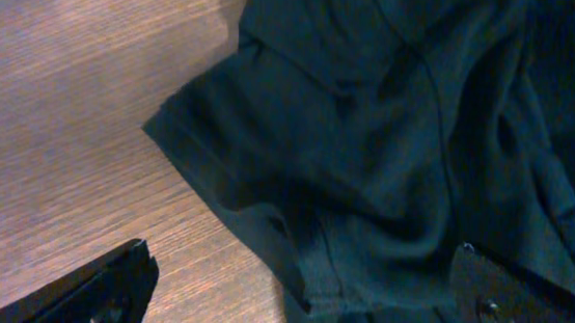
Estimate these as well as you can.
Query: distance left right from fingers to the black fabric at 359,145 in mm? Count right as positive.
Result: 32
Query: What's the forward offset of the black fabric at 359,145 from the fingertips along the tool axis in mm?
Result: 102
